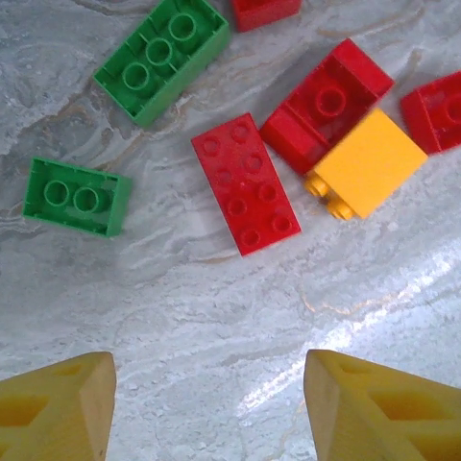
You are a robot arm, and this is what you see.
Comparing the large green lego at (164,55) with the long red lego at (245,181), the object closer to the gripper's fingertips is the long red lego.
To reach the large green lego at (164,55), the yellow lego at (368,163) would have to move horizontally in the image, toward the left.
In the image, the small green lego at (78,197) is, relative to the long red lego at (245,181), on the left.
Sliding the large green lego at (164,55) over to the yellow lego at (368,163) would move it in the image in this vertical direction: down.
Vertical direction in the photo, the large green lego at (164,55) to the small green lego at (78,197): down.
